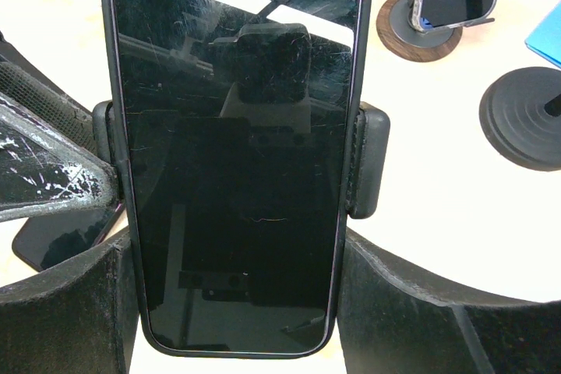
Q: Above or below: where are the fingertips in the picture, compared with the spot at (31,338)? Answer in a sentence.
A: In the picture, the fingertips are above the spot at (31,338).
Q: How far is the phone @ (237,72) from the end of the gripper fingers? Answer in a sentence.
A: Measured from the fingertips, the phone @ (237,72) is 7.2cm away.
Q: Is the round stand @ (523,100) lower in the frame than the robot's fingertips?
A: No.
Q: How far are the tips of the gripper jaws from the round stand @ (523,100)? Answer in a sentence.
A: From the end effector fingertips to the round stand @ (523,100) it is 36.0cm.
